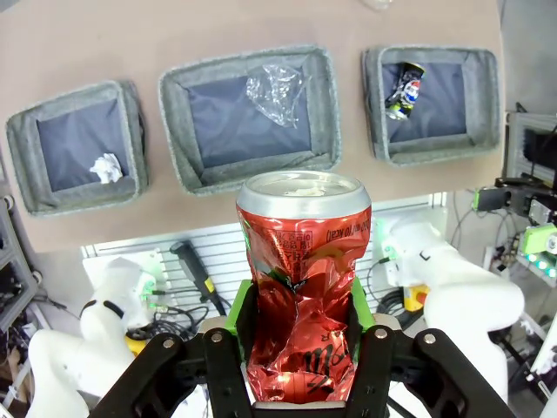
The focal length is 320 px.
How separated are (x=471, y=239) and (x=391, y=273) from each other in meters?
1.312

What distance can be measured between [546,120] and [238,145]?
5.640 feet

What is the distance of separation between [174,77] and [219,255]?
48.2 cm

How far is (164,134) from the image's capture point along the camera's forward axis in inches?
21.99

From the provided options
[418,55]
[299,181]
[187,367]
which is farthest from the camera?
[418,55]

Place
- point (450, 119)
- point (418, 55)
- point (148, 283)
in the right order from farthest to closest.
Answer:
point (148, 283) → point (450, 119) → point (418, 55)

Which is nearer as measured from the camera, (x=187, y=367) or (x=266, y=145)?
(x=187, y=367)

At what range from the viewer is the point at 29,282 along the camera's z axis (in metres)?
1.421

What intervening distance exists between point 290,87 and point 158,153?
0.279 m

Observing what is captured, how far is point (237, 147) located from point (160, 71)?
208 mm

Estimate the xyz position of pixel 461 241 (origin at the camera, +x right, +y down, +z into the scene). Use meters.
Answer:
(1.147, 0.169, 1.800)

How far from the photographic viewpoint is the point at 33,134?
50.5cm

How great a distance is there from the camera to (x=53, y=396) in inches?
14.70

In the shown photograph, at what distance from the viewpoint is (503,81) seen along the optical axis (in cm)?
57.0

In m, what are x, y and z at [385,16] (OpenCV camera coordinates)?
(0.201, -0.389, 0.513)

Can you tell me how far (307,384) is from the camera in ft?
0.420

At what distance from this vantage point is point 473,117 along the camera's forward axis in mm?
595

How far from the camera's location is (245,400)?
7.8 cm

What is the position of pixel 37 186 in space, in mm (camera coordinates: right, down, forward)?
(-535, -62, 541)

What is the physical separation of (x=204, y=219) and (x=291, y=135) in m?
0.244

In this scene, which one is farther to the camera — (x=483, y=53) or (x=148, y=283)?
(x=148, y=283)

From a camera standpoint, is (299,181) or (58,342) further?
(58,342)

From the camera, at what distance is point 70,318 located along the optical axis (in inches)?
66.36
